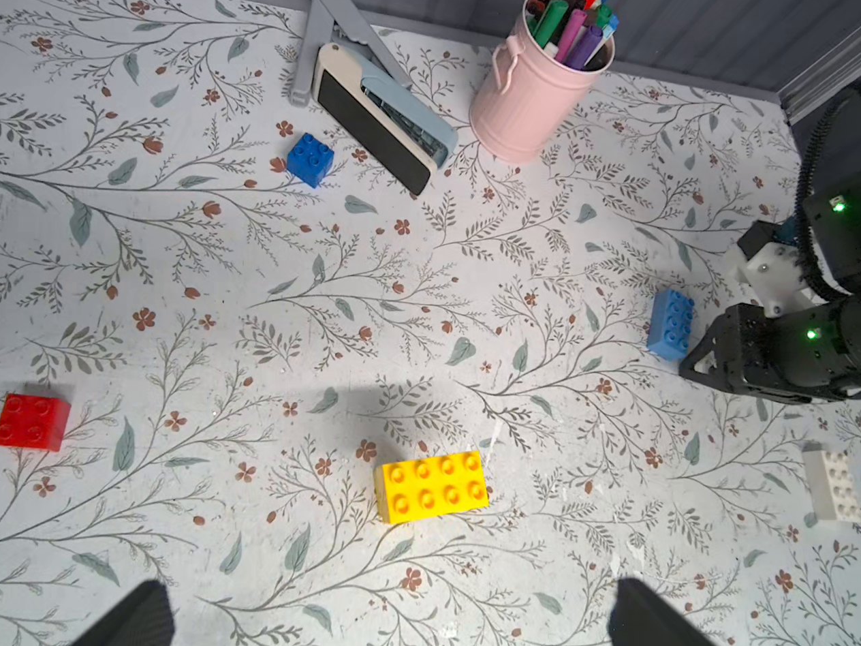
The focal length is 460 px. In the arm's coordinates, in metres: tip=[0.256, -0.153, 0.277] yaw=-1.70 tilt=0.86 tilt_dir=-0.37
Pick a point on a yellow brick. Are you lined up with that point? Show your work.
Yellow brick: at (440, 485)
Going straight down, the gripper lands at: (288, 548)
Offset right in the picture ≈ 0.080 m
Offset up in the picture ≈ 0.036 m
Picture right, in the arm's axes = (cos(yaw), sin(yaw)) = (cos(-1.70), sin(-1.70)) = (-0.129, -0.992)
Picture up, in the arm's axes = (-sin(yaw), cos(yaw)) = (0.992, -0.129)
Move = offset right × picture right + offset up × picture up = 0.080 × (-0.129, -0.992) + 0.036 × (0.992, -0.129) = (0.025, -0.084) m
New position = tip + move = (0.256, -0.153) + (0.025, -0.084) = (0.281, -0.237) m
Length of the move = √(0.025² + (-0.084)²) = 0.088 m
Lined up (within 0.02 m)? 0.088 ≥ 0.02, so no
